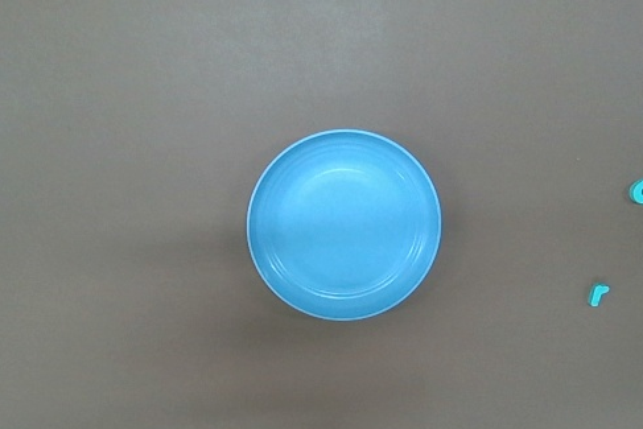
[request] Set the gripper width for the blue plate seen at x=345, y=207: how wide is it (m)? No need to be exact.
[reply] 0.20 m.
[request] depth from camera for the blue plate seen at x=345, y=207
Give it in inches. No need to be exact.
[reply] 21 in.
